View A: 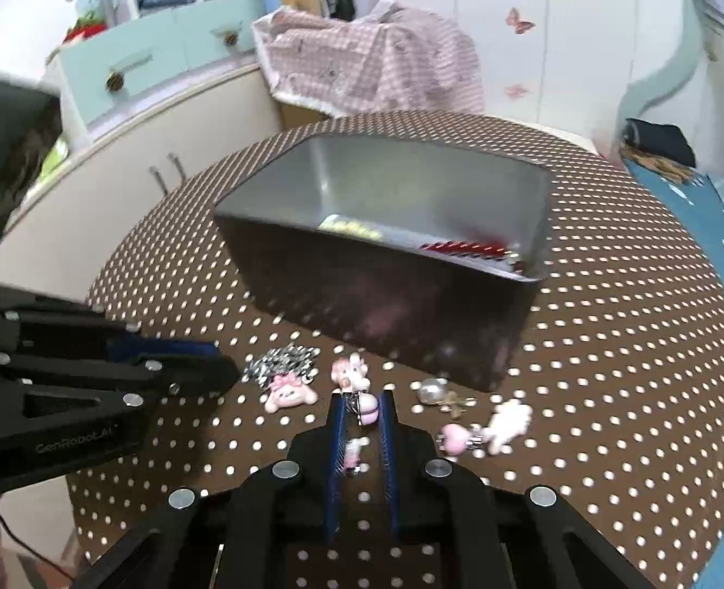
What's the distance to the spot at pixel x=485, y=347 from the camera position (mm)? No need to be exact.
About 121 millimeters
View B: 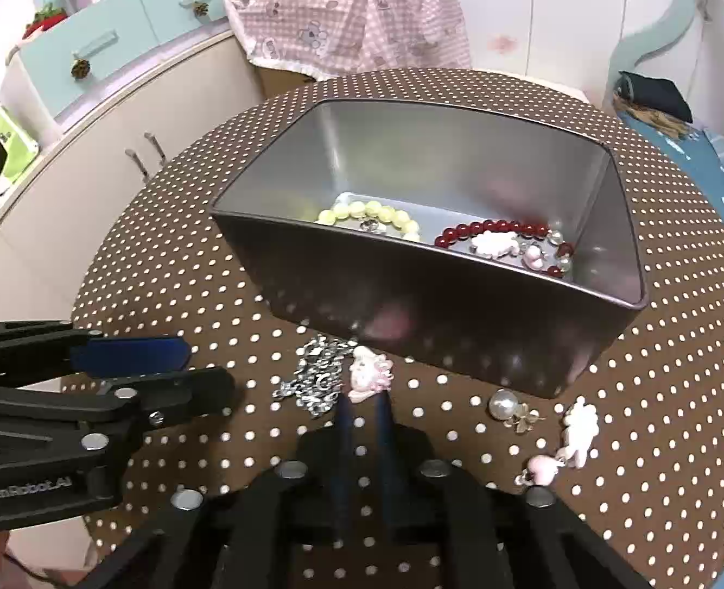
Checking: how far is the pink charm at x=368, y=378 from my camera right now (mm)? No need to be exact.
About 133 millimeters
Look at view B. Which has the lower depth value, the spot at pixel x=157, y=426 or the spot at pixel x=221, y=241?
The spot at pixel x=157, y=426
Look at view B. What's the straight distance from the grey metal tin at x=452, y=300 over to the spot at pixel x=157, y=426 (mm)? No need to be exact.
About 104 millimeters
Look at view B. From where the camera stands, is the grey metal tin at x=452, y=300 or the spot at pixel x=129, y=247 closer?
The grey metal tin at x=452, y=300
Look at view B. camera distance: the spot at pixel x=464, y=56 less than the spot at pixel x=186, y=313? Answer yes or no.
No
